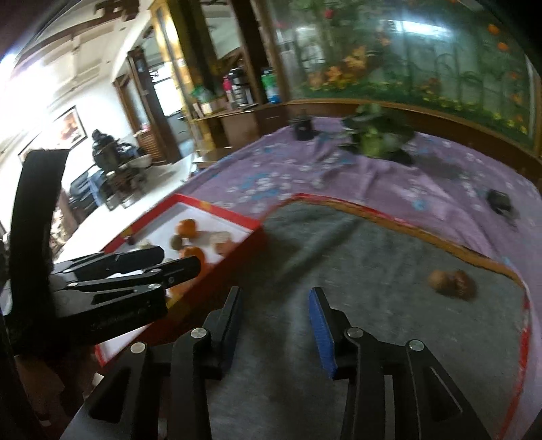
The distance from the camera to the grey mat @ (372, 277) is 19 centimetres.
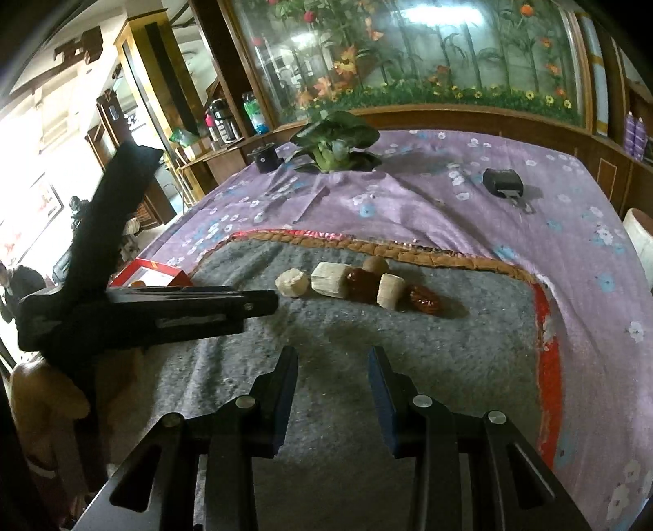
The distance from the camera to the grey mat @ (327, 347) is 18 centimetres.
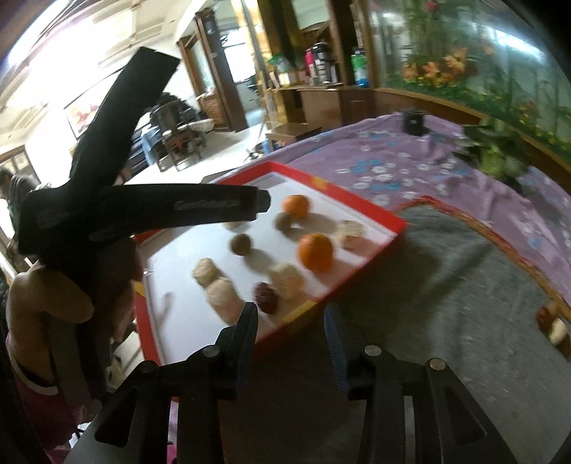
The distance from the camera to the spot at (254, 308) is 11 centimetres.
